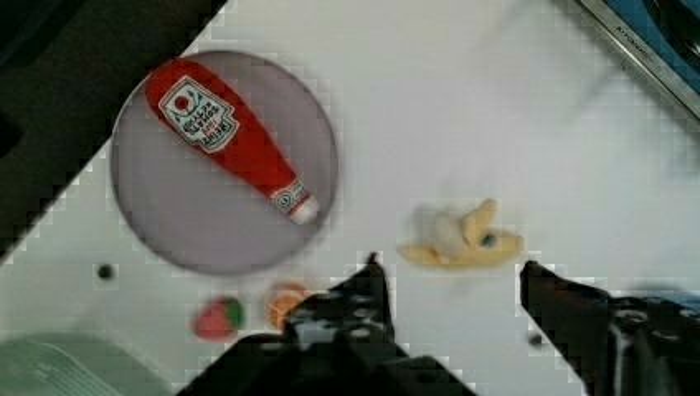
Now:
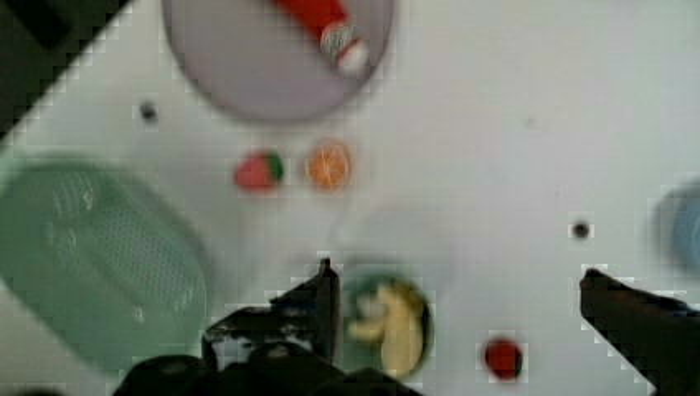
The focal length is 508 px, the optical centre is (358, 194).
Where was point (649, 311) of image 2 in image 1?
on the gripper
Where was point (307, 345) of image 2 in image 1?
on the gripper
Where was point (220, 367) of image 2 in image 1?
on the gripper
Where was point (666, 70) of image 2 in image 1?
out of view
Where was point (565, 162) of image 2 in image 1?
out of view
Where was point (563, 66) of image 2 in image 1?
out of view
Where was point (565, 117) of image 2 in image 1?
out of view
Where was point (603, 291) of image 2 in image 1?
on the gripper
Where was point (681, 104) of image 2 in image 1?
out of view
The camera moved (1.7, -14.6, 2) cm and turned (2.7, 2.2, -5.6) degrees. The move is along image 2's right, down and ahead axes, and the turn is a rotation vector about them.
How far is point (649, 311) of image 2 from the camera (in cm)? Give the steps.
Same point in image 1: it moves with the camera, so can't triangulate
Estimated depth ≈ 13.3 cm
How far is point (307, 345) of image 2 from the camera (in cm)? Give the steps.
Same point in image 1: it moves with the camera, so can't triangulate
Estimated depth ≈ 10.9 cm
